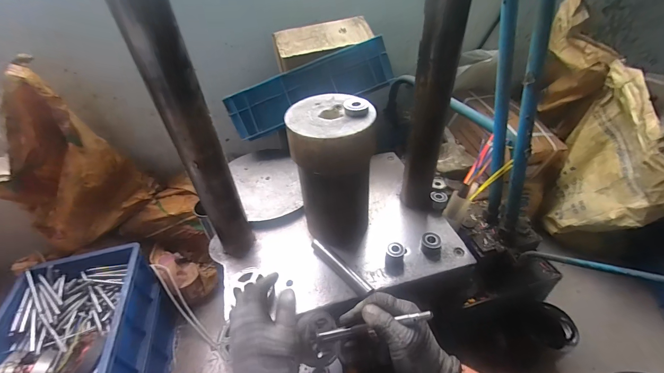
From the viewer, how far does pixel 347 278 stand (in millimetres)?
541

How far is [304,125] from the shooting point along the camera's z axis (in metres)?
0.48

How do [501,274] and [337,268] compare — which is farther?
[501,274]

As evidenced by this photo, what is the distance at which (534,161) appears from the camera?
1038 mm

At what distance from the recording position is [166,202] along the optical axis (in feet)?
3.29

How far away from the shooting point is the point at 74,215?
0.89 meters

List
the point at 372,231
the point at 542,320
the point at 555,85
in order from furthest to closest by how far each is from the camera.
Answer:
the point at 555,85 → the point at 542,320 → the point at 372,231

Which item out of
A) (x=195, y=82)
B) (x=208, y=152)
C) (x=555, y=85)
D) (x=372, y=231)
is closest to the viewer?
(x=195, y=82)

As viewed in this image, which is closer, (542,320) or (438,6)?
(438,6)

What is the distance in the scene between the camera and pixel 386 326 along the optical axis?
1.260ft

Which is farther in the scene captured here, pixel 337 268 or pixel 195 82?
pixel 337 268

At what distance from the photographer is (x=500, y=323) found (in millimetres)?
816

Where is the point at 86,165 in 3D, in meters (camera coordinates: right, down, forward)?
(-0.696, -0.061, 0.864)

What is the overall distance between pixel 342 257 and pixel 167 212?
68.0 cm

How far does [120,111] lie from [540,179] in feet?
4.69

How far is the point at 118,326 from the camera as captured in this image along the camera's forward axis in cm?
69.5

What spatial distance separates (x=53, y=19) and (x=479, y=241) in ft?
3.99

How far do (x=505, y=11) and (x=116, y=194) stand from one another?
114.0 cm

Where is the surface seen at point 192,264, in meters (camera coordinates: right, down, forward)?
(-0.467, 0.260, 1.020)

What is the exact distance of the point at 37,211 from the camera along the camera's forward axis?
967mm

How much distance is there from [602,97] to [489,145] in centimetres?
56.9

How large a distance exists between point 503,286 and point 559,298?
1.308 feet

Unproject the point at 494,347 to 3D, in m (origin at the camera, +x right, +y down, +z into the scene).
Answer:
(0.433, 0.432, 0.816)
